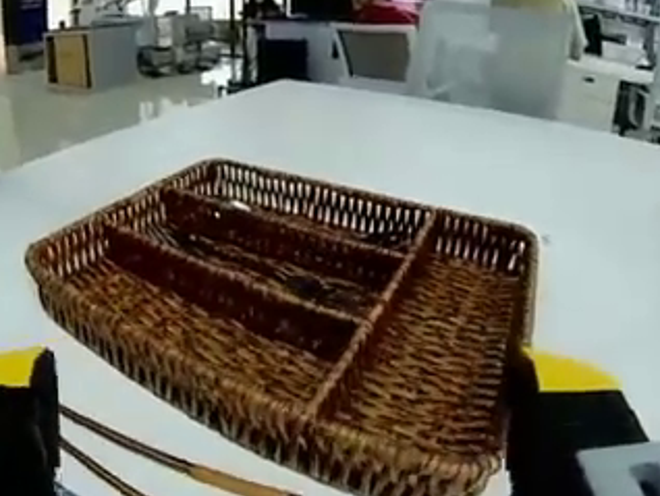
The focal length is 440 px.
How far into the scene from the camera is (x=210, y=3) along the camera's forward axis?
468.0 cm

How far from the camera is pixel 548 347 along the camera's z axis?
31.4 cm

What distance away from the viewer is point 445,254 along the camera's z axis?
40.5cm

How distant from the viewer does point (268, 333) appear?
304 mm

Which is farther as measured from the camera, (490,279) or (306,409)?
(490,279)

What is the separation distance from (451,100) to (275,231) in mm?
927

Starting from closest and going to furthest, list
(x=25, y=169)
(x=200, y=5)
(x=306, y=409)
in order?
1. (x=306, y=409)
2. (x=25, y=169)
3. (x=200, y=5)

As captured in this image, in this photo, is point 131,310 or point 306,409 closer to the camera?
point 306,409

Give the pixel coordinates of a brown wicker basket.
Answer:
(212, 366)

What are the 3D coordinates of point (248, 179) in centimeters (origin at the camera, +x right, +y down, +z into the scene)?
(-8.8, -7.3, 46.5)

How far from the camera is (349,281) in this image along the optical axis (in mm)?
362

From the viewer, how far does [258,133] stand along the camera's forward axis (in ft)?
2.354

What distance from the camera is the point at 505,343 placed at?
307 millimetres

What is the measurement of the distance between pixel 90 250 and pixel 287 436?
25.6 cm

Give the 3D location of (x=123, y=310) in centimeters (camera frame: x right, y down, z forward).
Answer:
(-15.8, 5.4, 31.5)

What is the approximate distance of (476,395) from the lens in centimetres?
26.7

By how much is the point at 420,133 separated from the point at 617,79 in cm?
228.8

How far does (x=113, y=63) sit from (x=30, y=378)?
5.020 m
